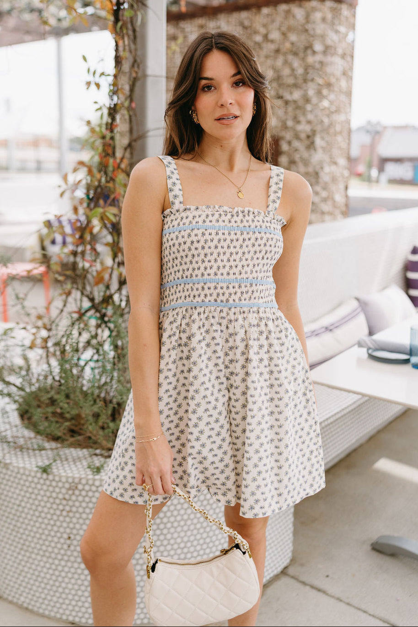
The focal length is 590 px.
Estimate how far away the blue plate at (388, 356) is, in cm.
212.1
